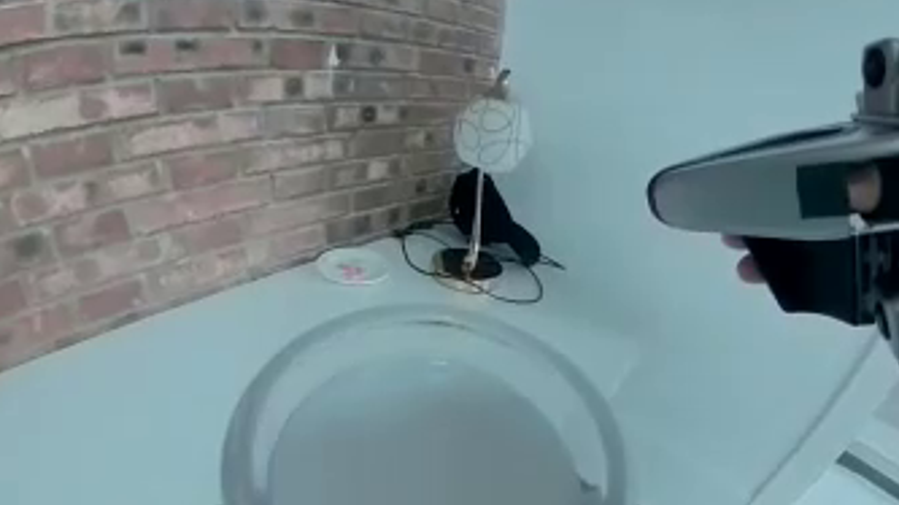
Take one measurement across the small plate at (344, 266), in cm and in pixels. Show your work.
Physical size ≈ 13.5 cm
Edge pixels: (319, 267), (387, 267)
Size in pixels = 387 − 319 = 68 px
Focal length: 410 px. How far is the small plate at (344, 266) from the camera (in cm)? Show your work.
Depth = focal length × physical size / size in pixels = 410 × 13.5 / 68 = 81.4 cm
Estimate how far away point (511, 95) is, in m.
0.590
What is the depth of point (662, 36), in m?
0.684
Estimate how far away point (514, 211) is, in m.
1.074
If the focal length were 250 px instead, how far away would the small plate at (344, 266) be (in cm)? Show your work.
Depth = focal length × physical size / size in pixels = 250 × 13.5 / 68 = 49.6 cm
